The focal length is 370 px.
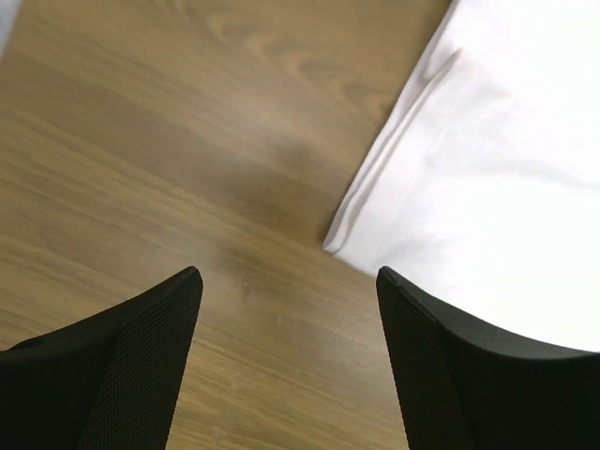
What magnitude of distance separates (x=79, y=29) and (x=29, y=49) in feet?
0.09

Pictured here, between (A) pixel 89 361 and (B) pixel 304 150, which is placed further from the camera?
(B) pixel 304 150

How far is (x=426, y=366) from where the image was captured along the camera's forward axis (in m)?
0.09

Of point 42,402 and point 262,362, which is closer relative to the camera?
point 42,402

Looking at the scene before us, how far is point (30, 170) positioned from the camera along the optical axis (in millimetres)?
200

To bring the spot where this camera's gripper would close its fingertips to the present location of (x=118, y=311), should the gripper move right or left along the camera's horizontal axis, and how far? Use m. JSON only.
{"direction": "left", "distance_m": 0.043}

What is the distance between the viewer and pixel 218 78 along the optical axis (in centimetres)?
19.7

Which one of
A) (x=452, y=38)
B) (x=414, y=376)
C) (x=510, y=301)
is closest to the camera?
(x=414, y=376)

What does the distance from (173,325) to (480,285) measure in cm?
18.2

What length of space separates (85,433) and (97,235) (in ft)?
0.52

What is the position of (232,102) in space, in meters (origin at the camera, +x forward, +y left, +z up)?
(0.200, 0.038, 0.069)

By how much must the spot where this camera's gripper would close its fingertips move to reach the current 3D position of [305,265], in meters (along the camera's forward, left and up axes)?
(0.068, -0.008, -0.003)

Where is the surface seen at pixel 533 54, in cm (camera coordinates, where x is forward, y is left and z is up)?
(19.9, -12.7, 9.6)

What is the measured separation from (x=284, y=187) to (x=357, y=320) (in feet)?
0.30

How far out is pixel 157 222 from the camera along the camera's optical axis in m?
0.21

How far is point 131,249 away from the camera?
0.21 meters

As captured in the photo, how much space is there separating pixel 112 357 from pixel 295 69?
0.553ft

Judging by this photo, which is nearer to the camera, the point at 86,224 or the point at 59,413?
the point at 59,413

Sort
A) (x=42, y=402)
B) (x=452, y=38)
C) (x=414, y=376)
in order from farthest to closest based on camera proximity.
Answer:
(x=452, y=38) > (x=414, y=376) > (x=42, y=402)

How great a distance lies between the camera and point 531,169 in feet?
0.69

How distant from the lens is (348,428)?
0.777ft

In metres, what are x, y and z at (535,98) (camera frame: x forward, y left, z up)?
(0.203, -0.131, 0.073)

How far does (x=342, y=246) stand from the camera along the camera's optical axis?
0.21 meters

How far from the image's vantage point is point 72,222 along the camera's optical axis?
206 millimetres

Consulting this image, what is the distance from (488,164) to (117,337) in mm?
204

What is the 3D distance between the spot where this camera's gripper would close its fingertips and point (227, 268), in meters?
0.08

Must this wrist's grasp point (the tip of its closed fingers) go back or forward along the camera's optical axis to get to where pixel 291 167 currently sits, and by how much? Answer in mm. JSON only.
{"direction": "forward", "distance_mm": 58}
